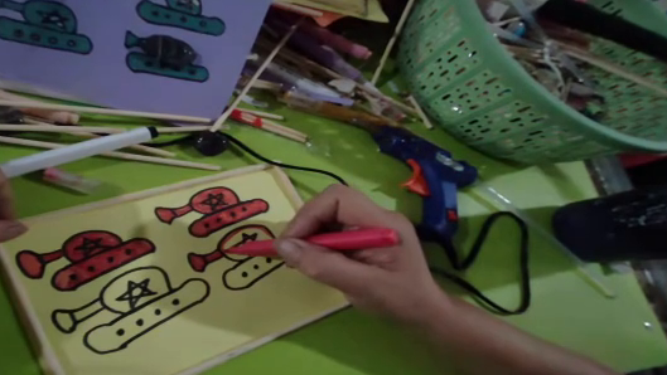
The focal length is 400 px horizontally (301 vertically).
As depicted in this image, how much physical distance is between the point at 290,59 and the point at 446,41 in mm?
125

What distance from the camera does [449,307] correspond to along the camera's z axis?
24.9 centimetres

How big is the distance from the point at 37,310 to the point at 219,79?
0.22 meters

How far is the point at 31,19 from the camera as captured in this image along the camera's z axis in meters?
0.21

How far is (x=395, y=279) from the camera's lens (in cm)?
22.2

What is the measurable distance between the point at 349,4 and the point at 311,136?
0.519 ft

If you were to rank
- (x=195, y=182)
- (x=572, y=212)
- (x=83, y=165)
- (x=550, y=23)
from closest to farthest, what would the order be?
(x=83, y=165), (x=195, y=182), (x=572, y=212), (x=550, y=23)

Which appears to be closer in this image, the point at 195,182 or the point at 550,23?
the point at 195,182

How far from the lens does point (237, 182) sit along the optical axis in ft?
0.91

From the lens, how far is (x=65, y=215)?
0.21m

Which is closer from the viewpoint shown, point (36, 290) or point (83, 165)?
point (36, 290)

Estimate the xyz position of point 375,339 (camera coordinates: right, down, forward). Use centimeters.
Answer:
(2.7, 13.8, 28.1)

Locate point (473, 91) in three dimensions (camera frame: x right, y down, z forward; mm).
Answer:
(107, -101, 352)

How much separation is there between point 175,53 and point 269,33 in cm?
11.6

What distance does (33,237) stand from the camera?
196 mm

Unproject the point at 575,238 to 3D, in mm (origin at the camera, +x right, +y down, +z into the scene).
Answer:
(218, 64, 426)

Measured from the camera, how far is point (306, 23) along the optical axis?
35.8 centimetres

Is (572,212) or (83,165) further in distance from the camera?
(572,212)

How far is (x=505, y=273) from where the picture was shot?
37.7 centimetres

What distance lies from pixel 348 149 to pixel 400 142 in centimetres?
4.3

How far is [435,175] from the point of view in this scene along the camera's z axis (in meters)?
0.35

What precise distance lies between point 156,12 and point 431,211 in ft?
0.91

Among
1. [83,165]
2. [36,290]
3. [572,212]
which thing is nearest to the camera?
[36,290]
